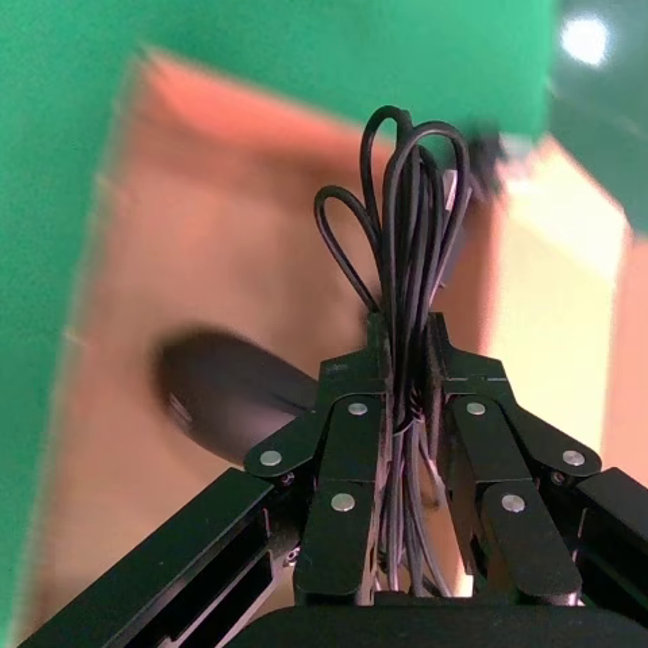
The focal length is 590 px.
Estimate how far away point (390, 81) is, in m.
0.343
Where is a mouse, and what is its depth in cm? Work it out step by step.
Location: (235, 392)
Edge pixels: (197, 443), (254, 343)
Apparent size = sqrt((254 - 197)**2 + (443 - 343)**2) = 115 px
True size ~ 5.3 cm
Distance = focal length * true size / apparent size = 590 * 5.3 / 115 = 27.2 cm
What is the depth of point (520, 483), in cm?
9.2
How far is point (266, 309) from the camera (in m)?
0.297
